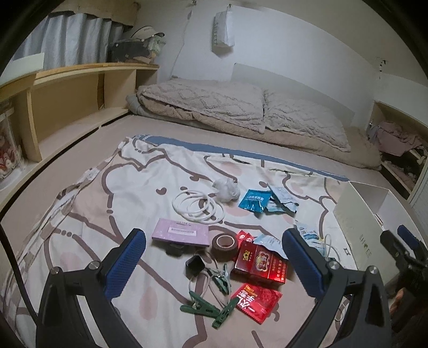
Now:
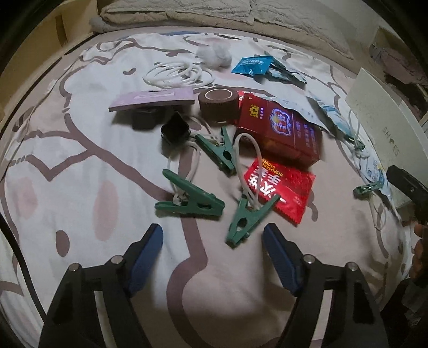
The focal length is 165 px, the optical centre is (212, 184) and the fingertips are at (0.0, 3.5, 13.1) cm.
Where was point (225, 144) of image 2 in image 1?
[225, 277]
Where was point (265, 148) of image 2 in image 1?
[249, 278]
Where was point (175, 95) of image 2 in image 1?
[196, 237]
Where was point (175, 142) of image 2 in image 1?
[194, 270]
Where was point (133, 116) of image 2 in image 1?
[167, 244]
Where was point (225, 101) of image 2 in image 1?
[228, 249]
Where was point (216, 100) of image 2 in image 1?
[223, 248]
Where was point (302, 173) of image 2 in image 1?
[272, 293]
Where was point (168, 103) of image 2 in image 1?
[192, 244]
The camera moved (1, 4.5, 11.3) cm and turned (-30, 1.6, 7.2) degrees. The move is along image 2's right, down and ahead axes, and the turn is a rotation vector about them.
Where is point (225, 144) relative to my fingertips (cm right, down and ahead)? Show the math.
Same point in image 1: (225, 277)
Lens distortion: too large to triangulate
Estimated depth ≈ 14.7 cm
Right of the camera = (x − centre x) × depth / focal length = (225 − 212) × 14.7 / 165 = 1.2 cm
Down from the camera = (y − centre y) × depth / focal length = (144 − 184) × 14.7 / 165 = -3.6 cm
From the fingertips = (right, down, depth) − fingertips = (1.2, -3.6, 14.7) − (0.0, 3.5, 13.1) = (1.2, -7.1, 1.6) cm
Would the fingertips close on that exact spot? no
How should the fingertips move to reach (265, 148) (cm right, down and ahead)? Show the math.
Same point in image 1: (249, 278)
Lens distortion: too large to triangulate
Estimated depth ≈ 15.1 cm
Right of the camera ≈ 5.1 cm
Down from the camera ≈ -3.4 cm
From the fingertips = (right, down, depth) − fingertips = (5.1, -3.4, 15.1) − (0.0, 3.5, 13.1) = (5.1, -6.9, 2.0) cm
Would the fingertips close on that exact spot? no
